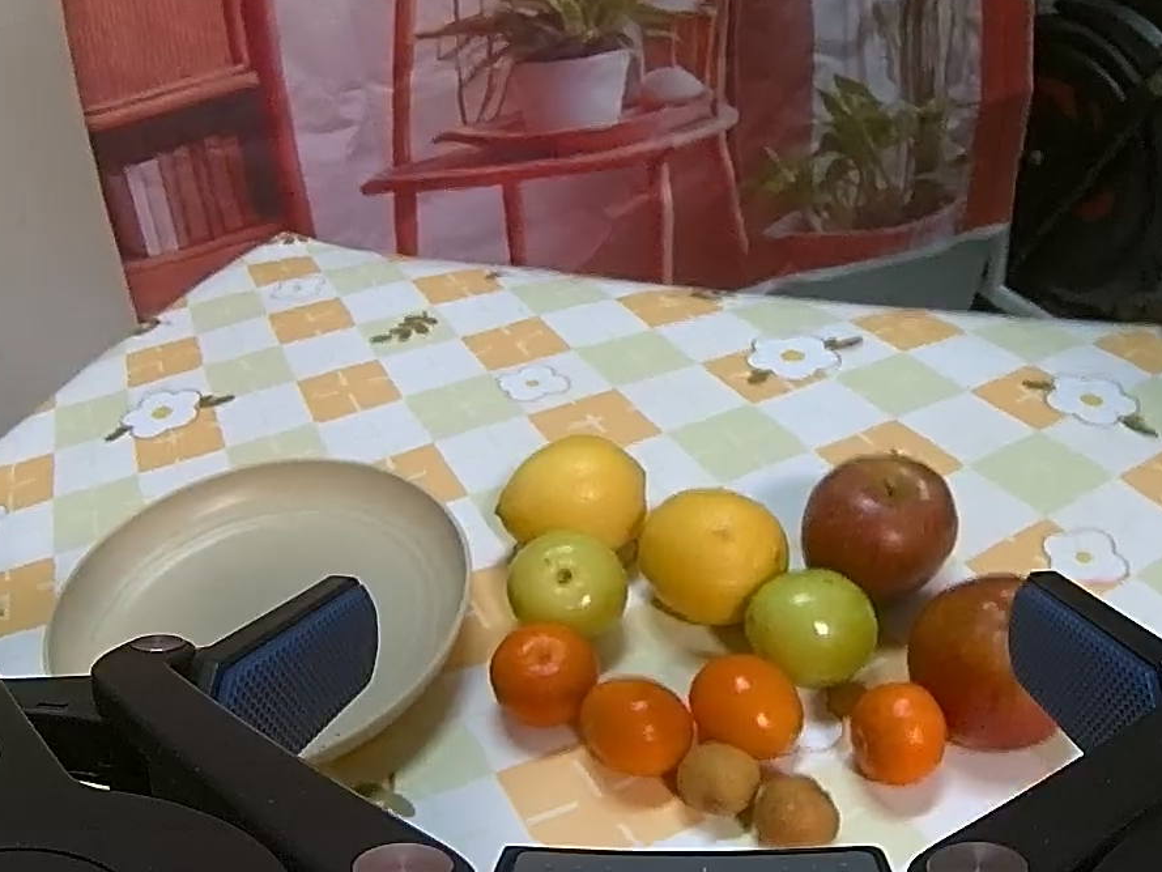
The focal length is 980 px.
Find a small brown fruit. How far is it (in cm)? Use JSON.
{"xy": [719, 781], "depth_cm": 30.5}
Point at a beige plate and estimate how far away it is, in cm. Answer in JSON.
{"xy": [247, 539], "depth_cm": 43.5}
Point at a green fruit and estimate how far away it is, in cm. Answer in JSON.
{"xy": [813, 622], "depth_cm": 34.6}
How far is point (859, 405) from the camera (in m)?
0.54
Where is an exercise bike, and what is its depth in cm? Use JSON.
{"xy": [1154, 203], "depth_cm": 132.1}
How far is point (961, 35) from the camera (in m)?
1.28
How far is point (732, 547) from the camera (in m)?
0.37
